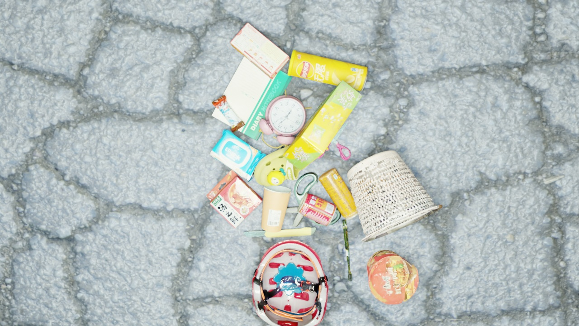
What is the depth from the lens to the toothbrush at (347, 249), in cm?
122.3
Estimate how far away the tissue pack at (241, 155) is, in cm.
116.5
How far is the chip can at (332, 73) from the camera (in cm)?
114.7
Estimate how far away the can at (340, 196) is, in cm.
118.6
